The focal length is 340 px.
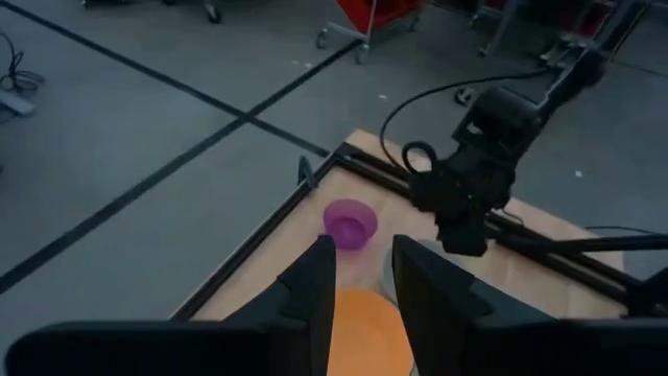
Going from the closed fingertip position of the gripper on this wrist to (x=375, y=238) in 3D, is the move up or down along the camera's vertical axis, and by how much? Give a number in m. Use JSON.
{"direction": "down", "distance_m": 0.087}

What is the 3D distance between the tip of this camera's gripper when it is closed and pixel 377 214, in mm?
706

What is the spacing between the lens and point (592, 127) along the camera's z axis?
2848mm

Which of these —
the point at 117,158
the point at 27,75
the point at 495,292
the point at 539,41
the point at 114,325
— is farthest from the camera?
the point at 539,41

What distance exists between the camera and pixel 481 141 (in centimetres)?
43.7

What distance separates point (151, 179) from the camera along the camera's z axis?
1.78m

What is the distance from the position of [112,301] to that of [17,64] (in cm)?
213.6

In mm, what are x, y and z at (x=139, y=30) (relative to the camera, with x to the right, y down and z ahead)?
(-1734, -1409, 2939)

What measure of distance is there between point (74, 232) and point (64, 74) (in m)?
1.50

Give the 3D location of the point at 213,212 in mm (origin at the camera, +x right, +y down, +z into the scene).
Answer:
(-620, 107, 1697)

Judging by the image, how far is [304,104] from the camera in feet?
8.23

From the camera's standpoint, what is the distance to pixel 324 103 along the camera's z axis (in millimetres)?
2548

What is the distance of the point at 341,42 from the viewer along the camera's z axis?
134.45 inches

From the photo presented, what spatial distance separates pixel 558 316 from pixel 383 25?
10.239 ft

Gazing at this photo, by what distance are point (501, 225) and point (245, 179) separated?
1.41 meters

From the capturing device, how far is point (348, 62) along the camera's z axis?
310.9 centimetres

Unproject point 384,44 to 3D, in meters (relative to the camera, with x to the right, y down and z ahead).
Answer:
(0.502, -1.537, 3.529)

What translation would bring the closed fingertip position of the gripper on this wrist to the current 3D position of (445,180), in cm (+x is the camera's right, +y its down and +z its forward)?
(12.9, -3.3, 32.3)

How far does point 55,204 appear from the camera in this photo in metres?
1.59

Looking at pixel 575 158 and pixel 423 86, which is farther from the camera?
pixel 423 86

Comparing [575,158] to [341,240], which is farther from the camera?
[575,158]

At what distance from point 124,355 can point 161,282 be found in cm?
158.3

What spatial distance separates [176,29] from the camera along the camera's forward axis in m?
3.07

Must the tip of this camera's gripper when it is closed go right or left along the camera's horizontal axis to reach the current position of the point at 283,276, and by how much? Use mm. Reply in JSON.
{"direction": "left", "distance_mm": 22}

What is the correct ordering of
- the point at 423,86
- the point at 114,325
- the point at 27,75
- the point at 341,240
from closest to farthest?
the point at 114,325 < the point at 341,240 < the point at 27,75 < the point at 423,86

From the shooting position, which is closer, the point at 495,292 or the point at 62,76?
the point at 495,292

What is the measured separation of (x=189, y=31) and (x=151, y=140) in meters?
1.60
